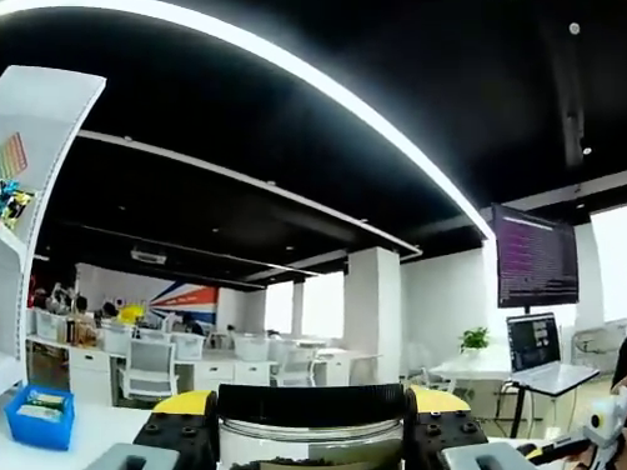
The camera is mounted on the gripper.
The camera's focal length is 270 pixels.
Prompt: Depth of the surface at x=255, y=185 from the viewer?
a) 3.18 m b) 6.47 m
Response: a

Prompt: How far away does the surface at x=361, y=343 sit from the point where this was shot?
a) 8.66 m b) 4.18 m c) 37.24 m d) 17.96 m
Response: b

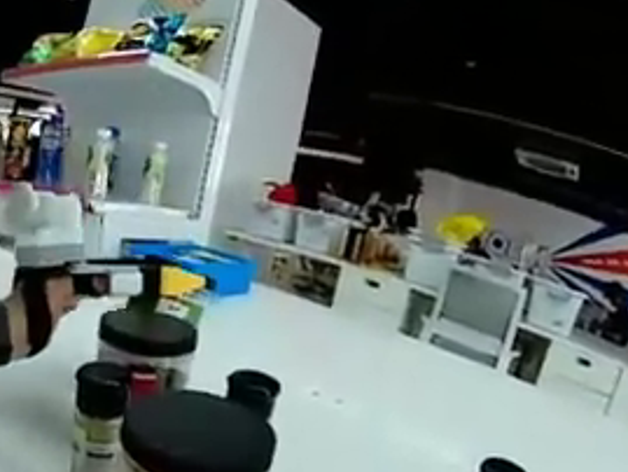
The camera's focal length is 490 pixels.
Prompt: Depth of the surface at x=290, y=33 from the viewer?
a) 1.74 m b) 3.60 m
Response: b

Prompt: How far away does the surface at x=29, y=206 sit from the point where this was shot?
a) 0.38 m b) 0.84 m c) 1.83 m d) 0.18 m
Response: a

